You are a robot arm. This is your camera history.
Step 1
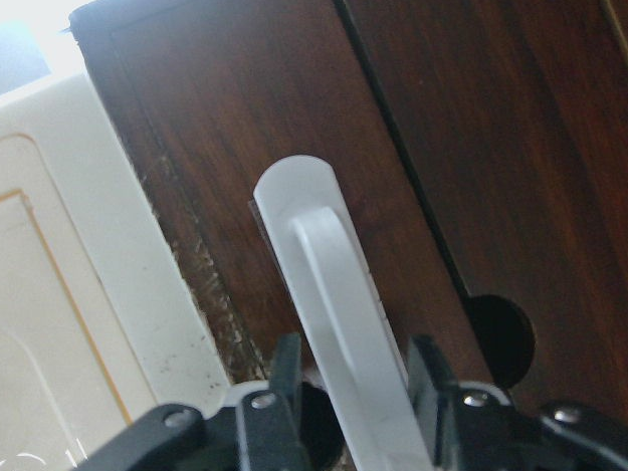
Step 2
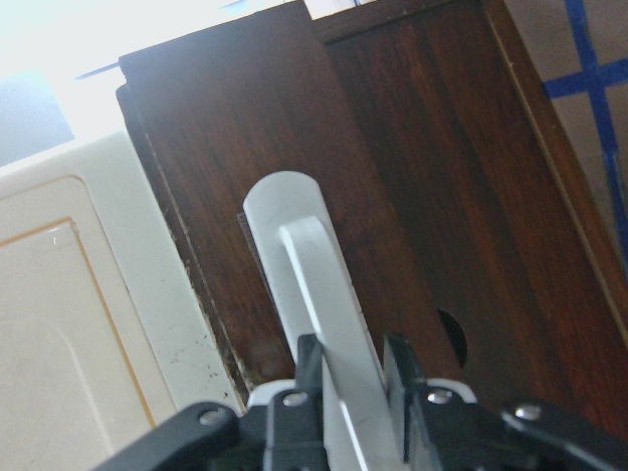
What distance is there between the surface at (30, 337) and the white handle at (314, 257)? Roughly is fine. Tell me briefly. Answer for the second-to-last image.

Around 11 cm, point to point.

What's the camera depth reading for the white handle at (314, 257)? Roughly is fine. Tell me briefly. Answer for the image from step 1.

I'd say 15 cm.

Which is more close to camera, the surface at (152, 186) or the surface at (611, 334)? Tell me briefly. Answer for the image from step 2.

Looks like the surface at (152, 186).

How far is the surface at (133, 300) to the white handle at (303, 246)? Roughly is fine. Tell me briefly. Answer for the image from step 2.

Estimated: 11 cm.

